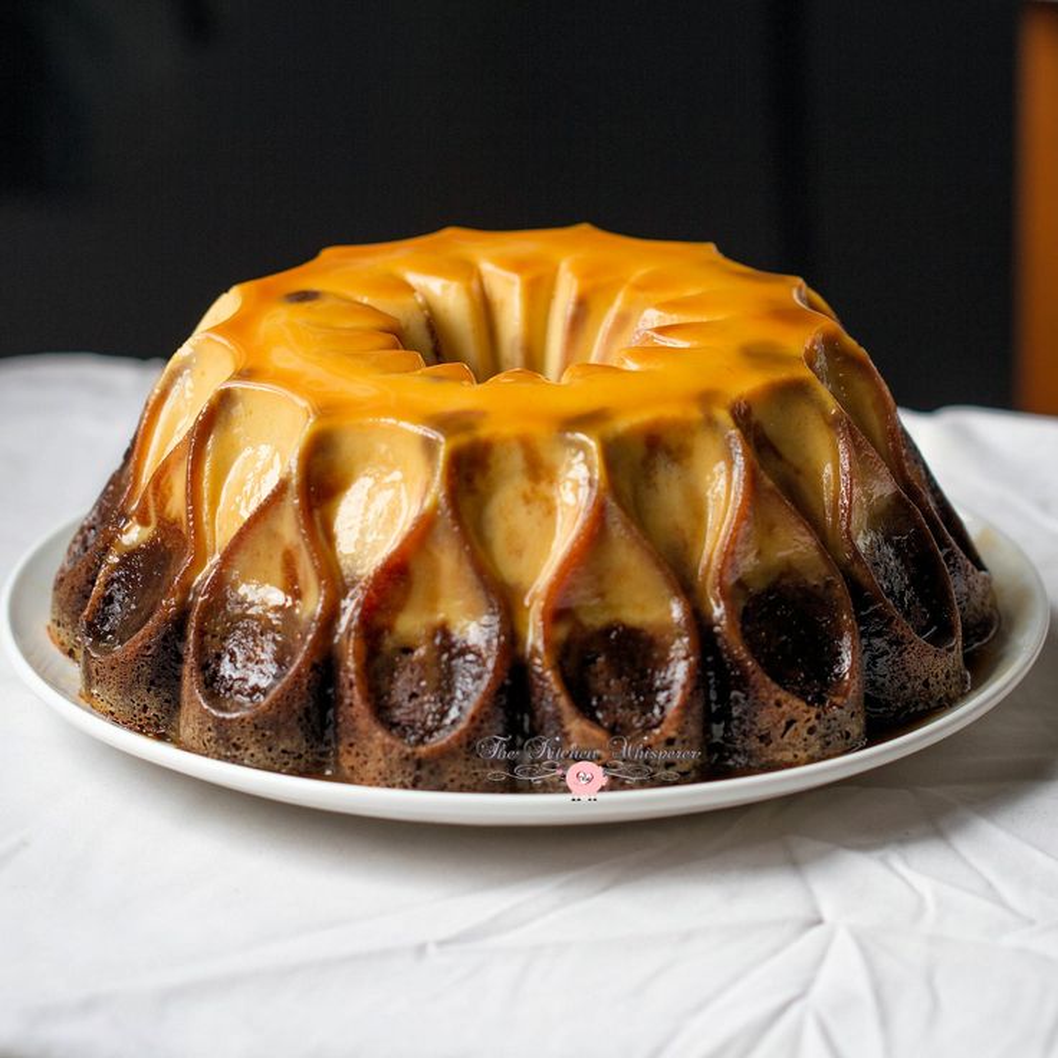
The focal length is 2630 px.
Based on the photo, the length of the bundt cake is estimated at 240 mm.
